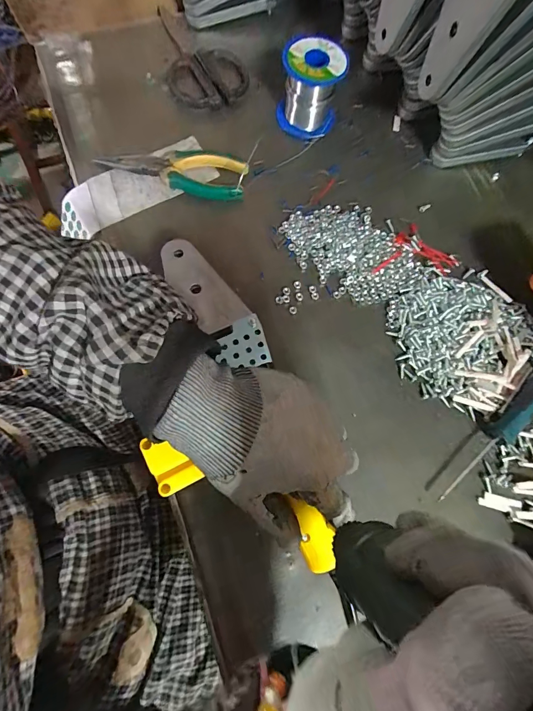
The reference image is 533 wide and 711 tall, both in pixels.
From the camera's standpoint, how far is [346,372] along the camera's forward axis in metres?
0.320

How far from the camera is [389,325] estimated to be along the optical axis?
0.334 m

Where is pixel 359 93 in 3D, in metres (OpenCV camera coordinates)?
(0.118, -0.331, 0.449)

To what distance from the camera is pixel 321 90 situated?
0.351 m

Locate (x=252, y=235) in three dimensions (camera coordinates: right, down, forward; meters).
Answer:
(-0.014, -0.119, 0.352)

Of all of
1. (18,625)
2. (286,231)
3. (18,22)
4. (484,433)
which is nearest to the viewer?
(18,625)

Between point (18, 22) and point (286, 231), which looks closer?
point (286, 231)

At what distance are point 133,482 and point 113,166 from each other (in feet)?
1.113

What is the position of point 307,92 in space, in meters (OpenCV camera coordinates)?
(0.042, -0.264, 0.357)

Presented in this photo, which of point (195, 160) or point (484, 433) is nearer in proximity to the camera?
point (484, 433)

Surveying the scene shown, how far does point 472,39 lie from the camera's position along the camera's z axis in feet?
0.861

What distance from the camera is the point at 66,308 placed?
19.3 cm

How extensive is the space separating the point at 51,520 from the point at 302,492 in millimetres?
229

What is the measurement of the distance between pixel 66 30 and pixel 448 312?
54.8 centimetres

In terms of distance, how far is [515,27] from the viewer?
0.847 feet

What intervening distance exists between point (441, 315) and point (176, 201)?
0.936 ft

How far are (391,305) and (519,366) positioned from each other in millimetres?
123

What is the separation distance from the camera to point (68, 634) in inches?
11.24

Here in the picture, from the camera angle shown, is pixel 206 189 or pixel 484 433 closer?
pixel 484 433

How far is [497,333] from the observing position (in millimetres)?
331

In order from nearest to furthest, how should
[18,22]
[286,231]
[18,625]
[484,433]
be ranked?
1. [18,625]
2. [484,433]
3. [286,231]
4. [18,22]

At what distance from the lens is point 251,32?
1.429ft

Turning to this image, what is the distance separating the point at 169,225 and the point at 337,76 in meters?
0.216
